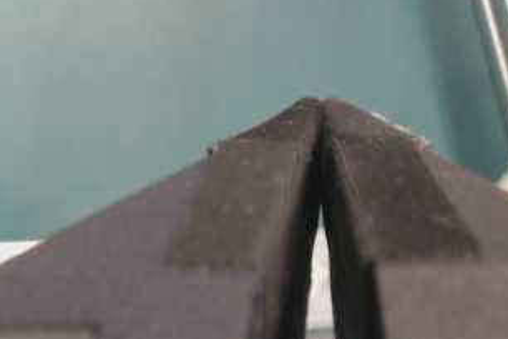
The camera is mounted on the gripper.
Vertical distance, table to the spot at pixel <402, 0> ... 0 centimeters
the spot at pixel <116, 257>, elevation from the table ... 23 centimeters
